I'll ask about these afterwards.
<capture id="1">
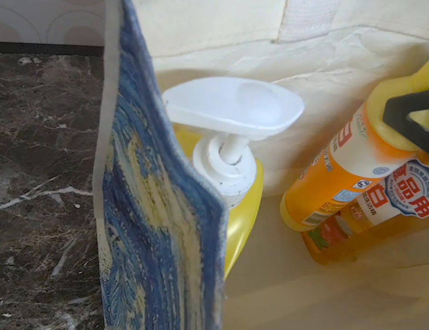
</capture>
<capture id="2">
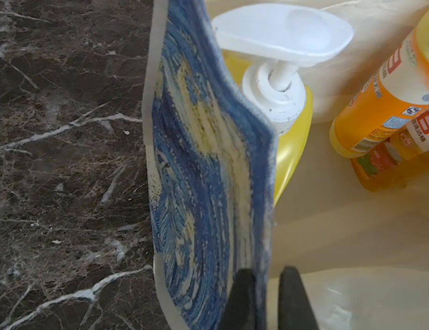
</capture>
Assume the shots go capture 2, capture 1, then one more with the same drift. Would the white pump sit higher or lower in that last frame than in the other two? lower
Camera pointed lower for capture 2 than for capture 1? yes
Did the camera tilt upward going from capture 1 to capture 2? no
